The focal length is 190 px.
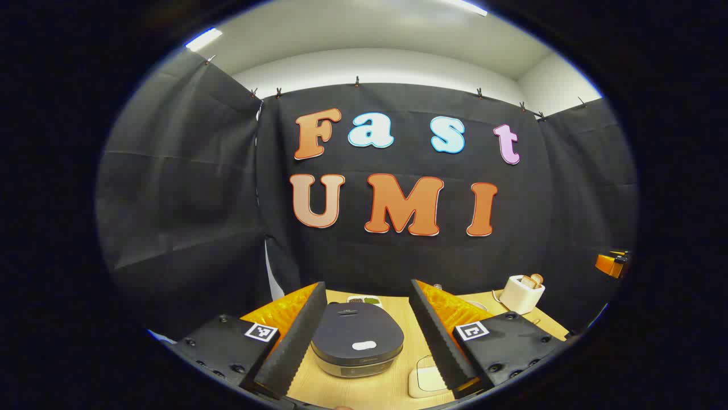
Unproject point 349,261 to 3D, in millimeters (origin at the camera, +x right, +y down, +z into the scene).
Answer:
(-74, 326, 907)

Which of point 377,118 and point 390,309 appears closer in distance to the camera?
point 390,309

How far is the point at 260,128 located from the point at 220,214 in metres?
0.693

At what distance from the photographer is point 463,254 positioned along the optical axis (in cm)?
80.0

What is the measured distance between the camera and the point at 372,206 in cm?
86.3

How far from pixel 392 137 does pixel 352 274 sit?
832mm

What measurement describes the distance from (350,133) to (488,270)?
3.699ft

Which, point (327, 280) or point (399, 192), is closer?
point (399, 192)

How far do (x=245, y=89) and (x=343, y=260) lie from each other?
136.6 centimetres

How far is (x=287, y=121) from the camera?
94.6 cm

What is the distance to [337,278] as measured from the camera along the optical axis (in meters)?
0.932

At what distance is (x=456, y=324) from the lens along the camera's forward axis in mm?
73

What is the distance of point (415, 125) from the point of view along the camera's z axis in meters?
0.832

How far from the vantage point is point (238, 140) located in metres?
0.799

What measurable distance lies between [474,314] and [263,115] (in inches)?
55.44

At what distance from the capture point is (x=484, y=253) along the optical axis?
30.59 inches

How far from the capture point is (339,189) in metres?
0.893

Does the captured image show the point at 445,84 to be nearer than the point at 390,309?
No

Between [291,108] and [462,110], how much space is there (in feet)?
3.408

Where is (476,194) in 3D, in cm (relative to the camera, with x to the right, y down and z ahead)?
(56.8, -6.5, 78.5)

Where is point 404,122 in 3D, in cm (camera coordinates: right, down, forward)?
(21.1, -49.5, 84.1)
